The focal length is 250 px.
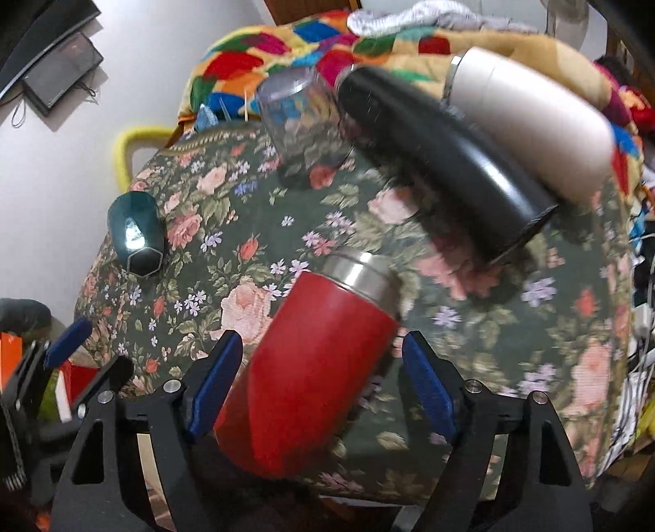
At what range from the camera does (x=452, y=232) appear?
0.157m

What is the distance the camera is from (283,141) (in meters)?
0.191

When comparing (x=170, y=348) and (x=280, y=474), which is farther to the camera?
(x=170, y=348)

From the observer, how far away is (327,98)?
0.171 metres

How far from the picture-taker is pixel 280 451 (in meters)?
0.096

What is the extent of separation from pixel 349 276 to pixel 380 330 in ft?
0.095

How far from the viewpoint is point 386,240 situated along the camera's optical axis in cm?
17.1

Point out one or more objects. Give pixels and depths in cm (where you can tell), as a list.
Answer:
- black bottle (441, 164): 12.3 cm
- tabletop (531, 327): 11.7 cm
- red cup (311, 360): 10.5 cm
- white bottle (527, 119)

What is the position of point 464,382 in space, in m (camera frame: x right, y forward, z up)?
(0.051, 0.072, -0.039)

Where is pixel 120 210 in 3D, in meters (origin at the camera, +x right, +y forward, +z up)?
(-0.221, 0.212, 0.068)

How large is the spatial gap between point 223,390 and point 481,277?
0.522ft

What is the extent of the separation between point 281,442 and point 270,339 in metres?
0.052

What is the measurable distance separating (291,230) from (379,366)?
122mm

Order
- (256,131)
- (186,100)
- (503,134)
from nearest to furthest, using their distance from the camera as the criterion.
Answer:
1. (503,134)
2. (256,131)
3. (186,100)

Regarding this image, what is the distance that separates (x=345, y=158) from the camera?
210 mm

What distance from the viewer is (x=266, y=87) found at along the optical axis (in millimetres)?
159

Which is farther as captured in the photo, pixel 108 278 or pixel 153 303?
pixel 108 278

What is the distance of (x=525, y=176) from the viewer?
9.4 centimetres
